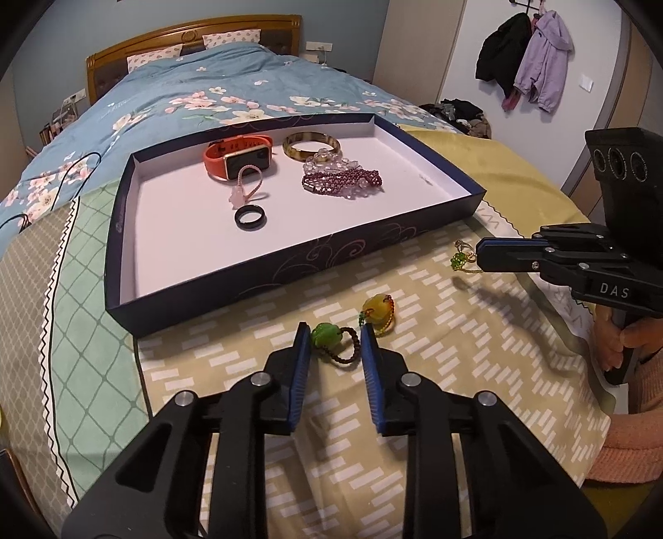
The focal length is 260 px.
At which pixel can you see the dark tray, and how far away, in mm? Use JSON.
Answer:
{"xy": [290, 265], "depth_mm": 135}

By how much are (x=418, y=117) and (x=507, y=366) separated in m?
0.864

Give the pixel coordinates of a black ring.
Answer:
[250, 217]

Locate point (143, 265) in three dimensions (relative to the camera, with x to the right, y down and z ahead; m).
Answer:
(-0.129, -0.001, 0.137)

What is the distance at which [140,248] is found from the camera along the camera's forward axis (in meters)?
0.145

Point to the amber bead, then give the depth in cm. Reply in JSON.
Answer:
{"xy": [378, 307], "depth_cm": 13.6}

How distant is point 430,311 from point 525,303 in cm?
9.9

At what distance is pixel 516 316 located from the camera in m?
0.157

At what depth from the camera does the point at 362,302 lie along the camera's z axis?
14.9 centimetres

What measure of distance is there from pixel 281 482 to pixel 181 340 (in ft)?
0.288

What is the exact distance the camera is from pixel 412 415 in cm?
6.5

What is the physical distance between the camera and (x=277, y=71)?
99.1 centimetres

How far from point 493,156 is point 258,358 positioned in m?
0.497

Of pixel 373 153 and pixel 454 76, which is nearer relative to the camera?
pixel 373 153

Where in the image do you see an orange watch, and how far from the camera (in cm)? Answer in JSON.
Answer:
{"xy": [238, 160], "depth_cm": 19.1}

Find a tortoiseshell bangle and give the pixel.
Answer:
(310, 145)

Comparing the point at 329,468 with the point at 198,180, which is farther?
the point at 198,180

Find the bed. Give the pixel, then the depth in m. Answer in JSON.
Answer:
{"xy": [257, 83], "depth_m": 0.834}

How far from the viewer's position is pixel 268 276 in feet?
0.433

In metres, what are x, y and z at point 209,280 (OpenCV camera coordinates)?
(-0.059, 0.006, 0.110)

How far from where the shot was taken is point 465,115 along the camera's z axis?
4.302ft

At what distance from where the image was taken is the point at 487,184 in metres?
0.288

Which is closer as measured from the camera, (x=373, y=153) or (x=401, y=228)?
(x=401, y=228)
